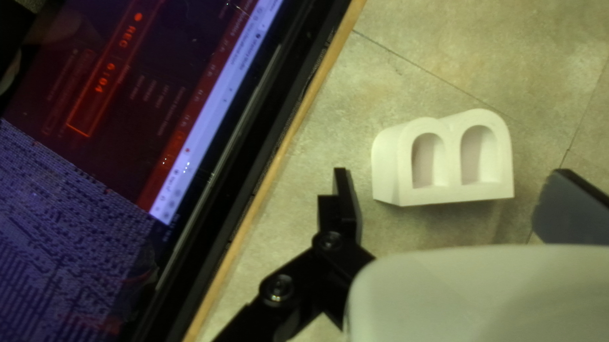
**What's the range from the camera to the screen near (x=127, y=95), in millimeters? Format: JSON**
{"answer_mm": 213}

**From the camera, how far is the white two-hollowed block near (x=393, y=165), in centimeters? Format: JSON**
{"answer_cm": 17.7}

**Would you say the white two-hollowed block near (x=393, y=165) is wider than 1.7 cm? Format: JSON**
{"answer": true}

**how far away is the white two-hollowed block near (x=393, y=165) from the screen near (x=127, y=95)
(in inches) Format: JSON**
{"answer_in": 6.6}

